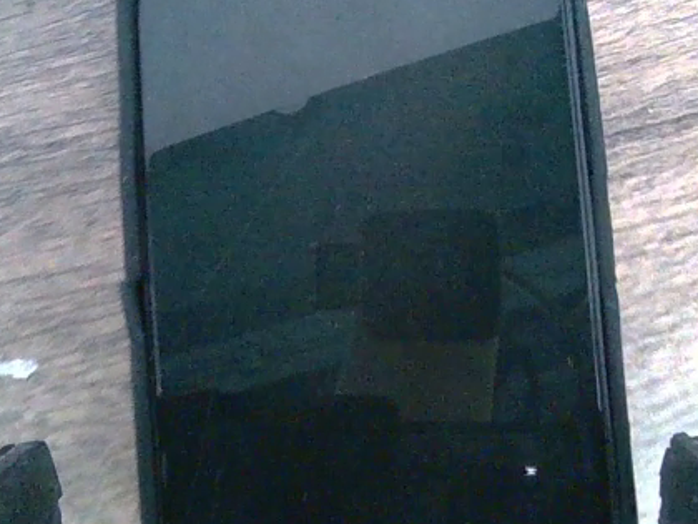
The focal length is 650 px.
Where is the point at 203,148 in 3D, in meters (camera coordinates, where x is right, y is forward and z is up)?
(-0.023, 0.104, 0.018)

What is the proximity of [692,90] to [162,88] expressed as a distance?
90 millimetres

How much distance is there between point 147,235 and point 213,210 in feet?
0.038

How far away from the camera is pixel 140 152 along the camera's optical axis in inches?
4.11

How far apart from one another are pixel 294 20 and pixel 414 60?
2.0 centimetres

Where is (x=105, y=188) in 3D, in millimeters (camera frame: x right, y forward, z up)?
(-44, 116, 13)

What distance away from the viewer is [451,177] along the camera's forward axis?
0.101m

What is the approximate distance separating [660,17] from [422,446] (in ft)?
0.277

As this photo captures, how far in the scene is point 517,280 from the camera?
10.1 centimetres

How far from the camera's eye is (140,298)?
0.340 feet

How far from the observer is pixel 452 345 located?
10.1 centimetres

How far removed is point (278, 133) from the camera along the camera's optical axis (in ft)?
0.338

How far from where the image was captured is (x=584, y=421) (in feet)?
0.327

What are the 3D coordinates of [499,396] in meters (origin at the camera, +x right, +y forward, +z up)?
(0.023, 0.100, -0.021)

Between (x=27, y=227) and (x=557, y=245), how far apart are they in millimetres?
92

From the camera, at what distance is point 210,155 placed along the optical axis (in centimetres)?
10.4

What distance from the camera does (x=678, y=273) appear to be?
0.111 metres

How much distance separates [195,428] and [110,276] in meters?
0.032
